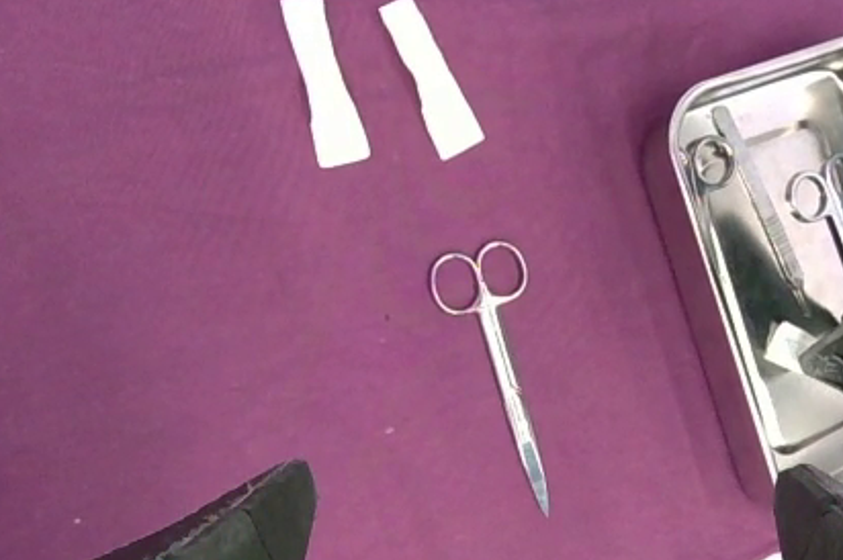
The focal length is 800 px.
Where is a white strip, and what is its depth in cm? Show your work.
Pixel: (451, 117)
Edge pixels: (390, 2), (464, 150)
Size in pixels = √((464 - 390)² + (150 - 2)²) = 165 px
Physical size ≈ 7.3 cm
Distance from the camera = focal length × physical size / size in pixels = 800 × 7.3 / 165 = 35.4 cm
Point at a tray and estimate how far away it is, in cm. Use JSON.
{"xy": [801, 107], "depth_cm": 44.4}
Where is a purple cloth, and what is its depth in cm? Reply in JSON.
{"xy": [136, 309], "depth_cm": 33.6}
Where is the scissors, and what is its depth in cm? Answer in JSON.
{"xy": [485, 301], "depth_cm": 38.9}
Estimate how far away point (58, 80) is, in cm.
31.9
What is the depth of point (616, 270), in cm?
41.2
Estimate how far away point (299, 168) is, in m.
0.354
